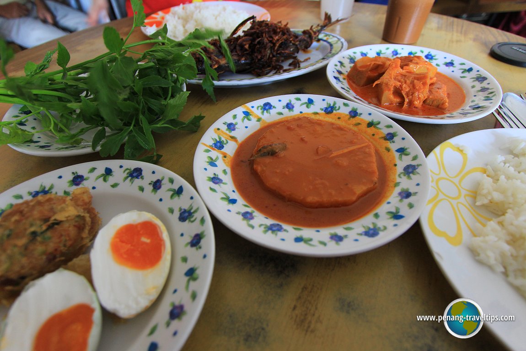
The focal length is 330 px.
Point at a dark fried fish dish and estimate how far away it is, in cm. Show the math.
Pixel: (261, 47)
Endpoints: (196, 62), (342, 18)
Span in pixels = sqrt((342 - 196)**2 + (62 - 18)**2) = 152 px
Actual span ~ 20.1 cm
Depth = focal length * actual span / span in pixels = 330 * 20.1 / 152 = 43.6 cm
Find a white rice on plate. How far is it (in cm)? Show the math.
Pixel: (202, 19)
Endpoints: (164, 23), (249, 15)
Span in pixels = sqrt((249 - 164)**2 + (23 - 15)**2) = 85 px
Actual span ~ 13.9 cm
Depth = focal length * actual span / span in pixels = 330 * 13.9 / 85 = 54.0 cm
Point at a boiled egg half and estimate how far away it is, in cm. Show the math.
Pixel: (130, 262)
Endpoints: (120, 316), (141, 211)
Span in pixels = sqrt((141 - 120)**2 + (316 - 211)**2) = 107 px
Actual span ~ 6.7 cm
Depth = focal length * actual span / span in pixels = 330 * 6.7 / 107 = 20.7 cm
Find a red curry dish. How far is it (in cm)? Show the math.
Pixel: (312, 171)
Endpoints: (230, 164), (394, 177)
Span in pixels = sqrt((394 - 230)**2 + (177 - 164)**2) = 165 px
Actual span ~ 13.0 cm
Depth = focal length * actual span / span in pixels = 330 * 13.0 / 165 = 26.0 cm
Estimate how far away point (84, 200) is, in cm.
23.8
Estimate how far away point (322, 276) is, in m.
0.220
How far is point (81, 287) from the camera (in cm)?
19.5
